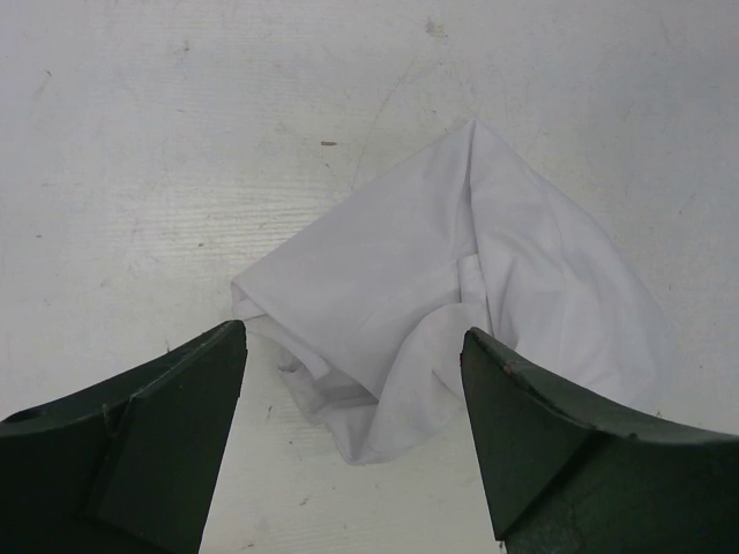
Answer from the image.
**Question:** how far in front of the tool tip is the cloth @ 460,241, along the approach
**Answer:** 0.173 m along the approach axis.

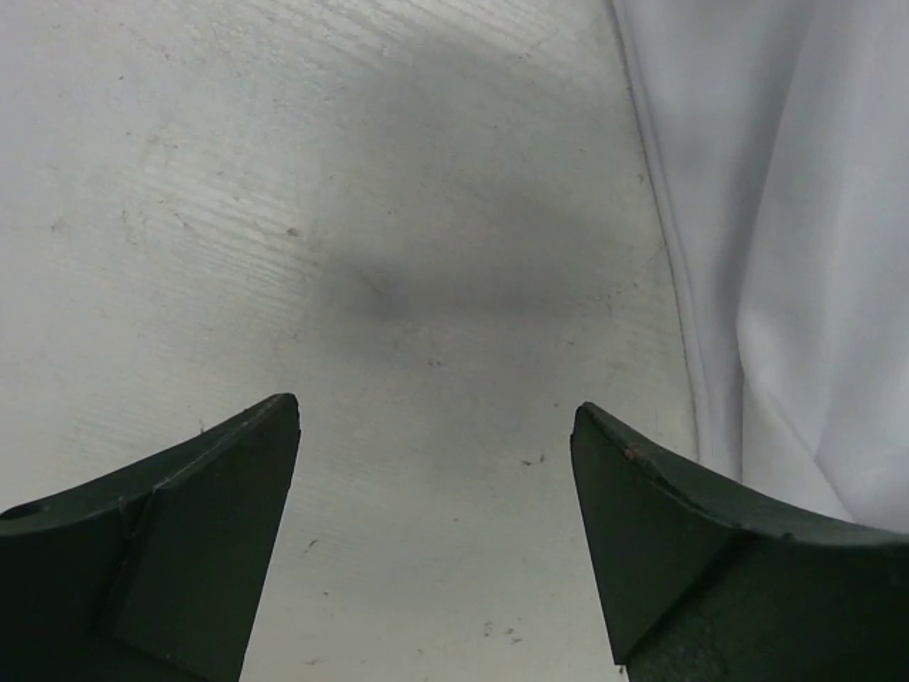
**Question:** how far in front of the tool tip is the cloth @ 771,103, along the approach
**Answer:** 0.085 m along the approach axis.

